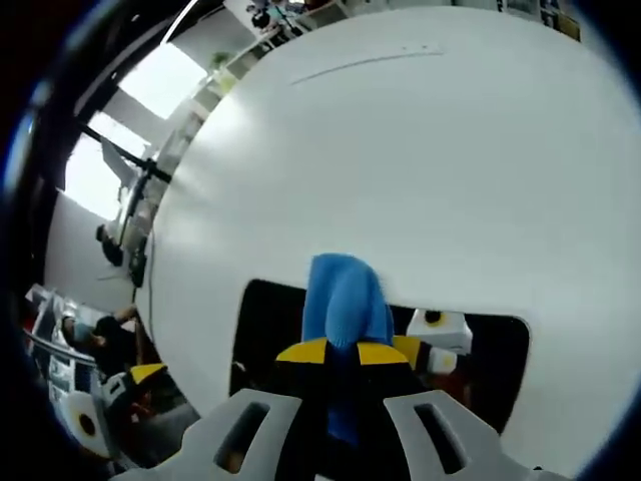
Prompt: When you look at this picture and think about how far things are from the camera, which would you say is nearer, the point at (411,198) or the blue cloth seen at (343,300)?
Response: blue cloth seen at (343,300)

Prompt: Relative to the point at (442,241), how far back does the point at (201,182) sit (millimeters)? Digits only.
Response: 214

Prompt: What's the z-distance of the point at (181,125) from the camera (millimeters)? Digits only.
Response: 3076

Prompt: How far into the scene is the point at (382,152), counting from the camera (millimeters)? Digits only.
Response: 174

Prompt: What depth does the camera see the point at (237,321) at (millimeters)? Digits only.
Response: 184

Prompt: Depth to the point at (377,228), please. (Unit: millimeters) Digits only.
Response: 154

